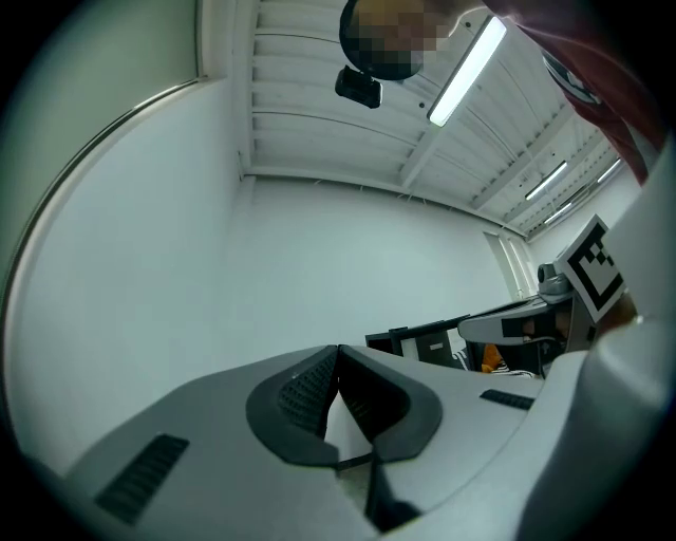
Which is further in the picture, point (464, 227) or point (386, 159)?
point (464, 227)

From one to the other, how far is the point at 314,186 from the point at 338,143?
0.60 metres

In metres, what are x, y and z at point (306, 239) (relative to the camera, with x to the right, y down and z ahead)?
(-0.315, -0.313, 1.553)

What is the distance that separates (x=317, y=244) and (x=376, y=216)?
2.902ft

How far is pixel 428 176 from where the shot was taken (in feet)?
6.54

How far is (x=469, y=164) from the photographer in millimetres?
1672

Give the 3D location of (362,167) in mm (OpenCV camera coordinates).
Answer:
(323, -1373, 1891)

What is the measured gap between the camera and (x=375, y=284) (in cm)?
156.5

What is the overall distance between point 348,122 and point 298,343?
223.6cm

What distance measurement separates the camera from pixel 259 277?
51.12 inches

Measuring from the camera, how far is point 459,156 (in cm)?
160.8

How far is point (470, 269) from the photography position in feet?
6.84

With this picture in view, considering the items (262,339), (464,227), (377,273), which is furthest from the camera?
(464,227)

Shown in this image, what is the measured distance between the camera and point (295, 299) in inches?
51.85

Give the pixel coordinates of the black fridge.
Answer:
(423, 344)

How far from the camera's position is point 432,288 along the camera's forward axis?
1.74 meters

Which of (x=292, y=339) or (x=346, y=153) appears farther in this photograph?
(x=346, y=153)

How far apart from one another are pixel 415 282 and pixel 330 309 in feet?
3.38
